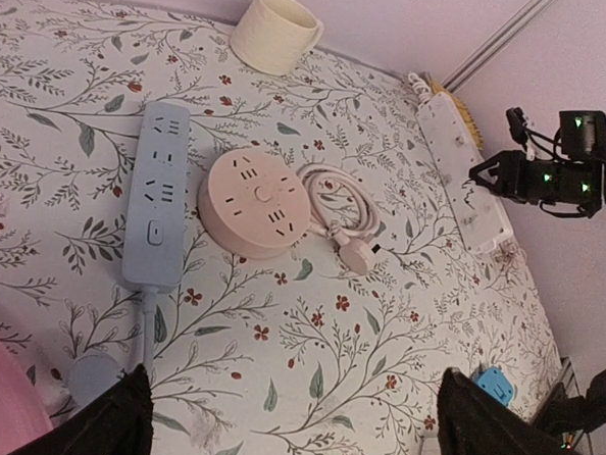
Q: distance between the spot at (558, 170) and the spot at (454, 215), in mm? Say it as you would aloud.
One hundred ninety-four millimetres

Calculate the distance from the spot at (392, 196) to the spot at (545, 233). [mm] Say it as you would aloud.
Four hundred fifty-nine millimetres

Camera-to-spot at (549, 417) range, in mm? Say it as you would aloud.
Four hundred thirty millimetres

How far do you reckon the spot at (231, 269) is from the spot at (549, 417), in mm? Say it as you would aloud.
Five hundred eighty millimetres

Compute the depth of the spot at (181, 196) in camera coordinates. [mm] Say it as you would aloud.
Two hundred fifty-nine millimetres

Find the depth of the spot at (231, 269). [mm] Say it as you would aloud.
Two hundred eighty-five millimetres

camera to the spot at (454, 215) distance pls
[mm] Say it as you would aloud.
Five hundred thirty-eight millimetres

